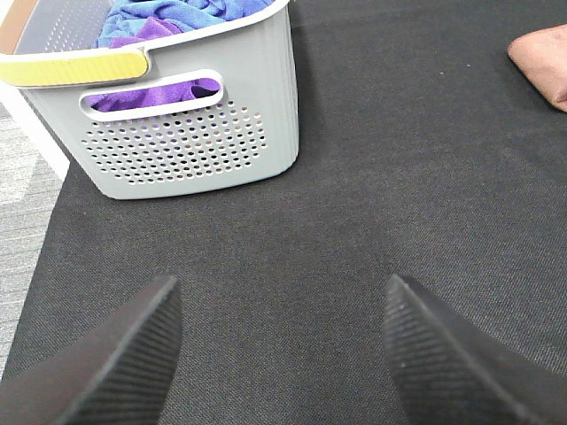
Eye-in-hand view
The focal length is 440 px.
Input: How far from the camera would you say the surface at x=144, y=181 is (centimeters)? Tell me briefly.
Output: About 45 cm.
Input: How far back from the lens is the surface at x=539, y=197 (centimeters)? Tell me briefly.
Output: It's about 42 cm away.
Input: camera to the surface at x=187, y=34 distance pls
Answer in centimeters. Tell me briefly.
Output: About 32 cm from the camera.
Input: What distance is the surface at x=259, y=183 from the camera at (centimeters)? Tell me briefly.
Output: 48 cm.
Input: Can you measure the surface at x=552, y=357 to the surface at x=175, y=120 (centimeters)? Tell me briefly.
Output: Close to 36 cm.
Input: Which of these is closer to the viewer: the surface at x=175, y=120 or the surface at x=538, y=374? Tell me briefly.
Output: The surface at x=538, y=374.
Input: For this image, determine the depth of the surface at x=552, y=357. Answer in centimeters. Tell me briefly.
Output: It's roughly 33 cm from the lens.
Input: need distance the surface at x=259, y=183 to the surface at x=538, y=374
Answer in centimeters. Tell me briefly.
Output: Best guess: 41 cm.
